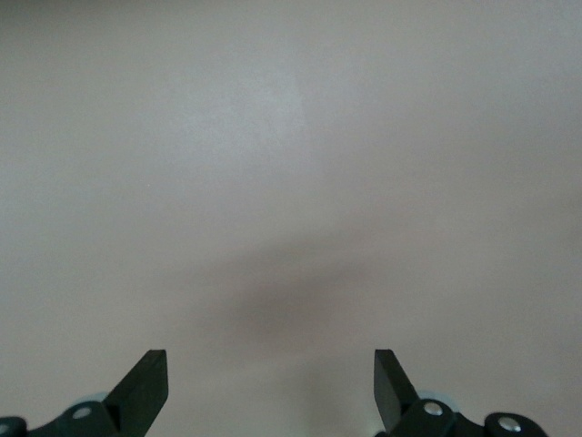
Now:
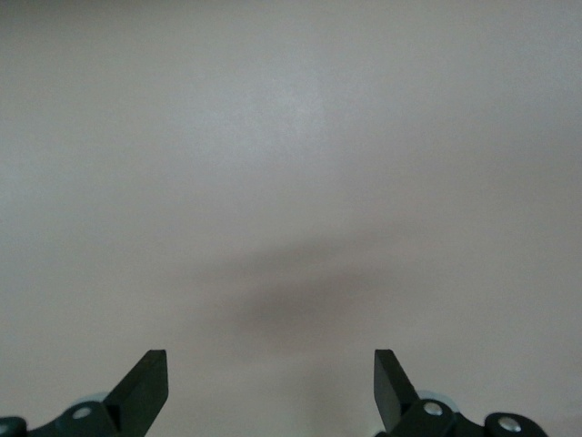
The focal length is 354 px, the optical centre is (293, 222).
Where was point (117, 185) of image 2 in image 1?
[96, 196]
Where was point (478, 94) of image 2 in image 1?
[457, 84]
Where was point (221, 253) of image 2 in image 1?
[208, 260]
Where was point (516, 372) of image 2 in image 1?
[510, 359]
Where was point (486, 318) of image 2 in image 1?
[478, 307]
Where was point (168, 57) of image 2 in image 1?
[140, 62]
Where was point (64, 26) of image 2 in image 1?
[28, 35]
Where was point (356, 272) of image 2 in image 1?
[347, 270]
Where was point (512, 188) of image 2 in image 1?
[496, 176]
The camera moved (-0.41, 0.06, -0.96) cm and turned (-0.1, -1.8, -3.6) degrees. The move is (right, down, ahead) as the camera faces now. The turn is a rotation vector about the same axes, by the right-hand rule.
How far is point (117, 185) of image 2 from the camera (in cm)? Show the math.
In image 1: (96, 196)
Lens distortion: small
With the camera's turn undone = (96, 196) rotated by (0.1, 1.8, 3.6) degrees = (112, 184)
Shift in x = 112 − 117 = -5 px, too small to triangulate
Estimated depth ≈ 57.5 cm
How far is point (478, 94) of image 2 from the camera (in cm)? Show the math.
In image 1: (457, 84)
Lens distortion: small
With the camera's turn undone = (457, 84) rotated by (0.1, 1.8, 3.6) degrees = (479, 92)
Shift in y = 92 − 94 = -2 px, too small to triangulate
Estimated depth ≈ 56.3 cm
